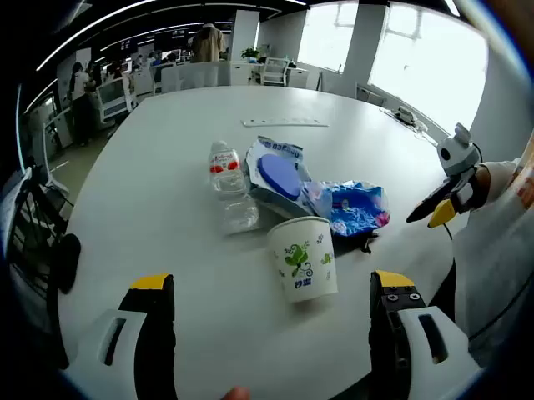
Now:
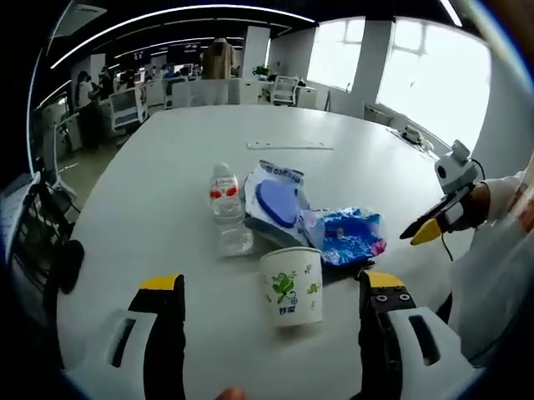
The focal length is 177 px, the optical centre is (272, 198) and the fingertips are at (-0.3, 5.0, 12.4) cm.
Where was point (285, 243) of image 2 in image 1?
[293, 215]
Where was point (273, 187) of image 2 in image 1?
[274, 161]
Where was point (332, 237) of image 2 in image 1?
[337, 208]
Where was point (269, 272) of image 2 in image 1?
[280, 245]
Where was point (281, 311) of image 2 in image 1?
[296, 284]
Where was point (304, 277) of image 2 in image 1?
[317, 247]
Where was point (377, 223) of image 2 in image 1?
[379, 196]
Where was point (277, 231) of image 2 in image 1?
[284, 201]
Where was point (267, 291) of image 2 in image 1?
[278, 265]
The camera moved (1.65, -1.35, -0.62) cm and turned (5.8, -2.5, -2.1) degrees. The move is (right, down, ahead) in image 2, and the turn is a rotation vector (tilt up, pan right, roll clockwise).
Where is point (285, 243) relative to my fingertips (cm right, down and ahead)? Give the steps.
In image 1: (293, 215)
Lens distortion: small
With the camera's turn undone = (293, 215) rotated by (-5.8, 2.5, 2.1) degrees = (300, 234)
Disparity in x = 300 - 285 = 15 px
Pixels from centre = 300 - 272 = 28 px
Depth = (focal length * move right - pixels from centre * move ahead) / disparity = (177 * 1.65 - 28 * (-0.62)) / 15 = (292.05 - (-17.36)) / 15 = 309.41 / 15 = 20.6 cm
Right of the camera: about 1.6 cm
Down from the camera: about 5.5 cm
From the fingertips = (right, down, depth) - fingertips = (1.6, 5.5, 20.6) - (-0.3, 5.0, 12.4) = (1.9, 0.5, 8.2) cm
Is that point where the fingertips would close? no
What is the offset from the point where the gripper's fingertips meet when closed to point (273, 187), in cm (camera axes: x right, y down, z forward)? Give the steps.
In image 1: (274, 161)
Lens distortion: small
With the camera's turn undone = (274, 161) rotated by (-5.8, 2.5, 2.1) degrees = (283, 180)
Disparity in x = 283 - 273 = 10 px
Pixels from centre = 283 - 272 = 11 px
Depth = (focal length * move right - pixels from centre * move ahead) / disparity = (177 * 1.65 - 11 * (-0.62)) / 10 = (292.05 - (-6.82)) / 10 = 298.87 / 10 = 29.9 cm
Right of the camera: about 0.2 cm
Down from the camera: about -1.7 cm
From the fingertips = (right, down, depth) - fingertips = (0.2, -1.7, 29.9) - (-0.3, 5.0, 12.4) = (0.5, -6.7, 17.5) cm
Is that point where the fingertips would close? no
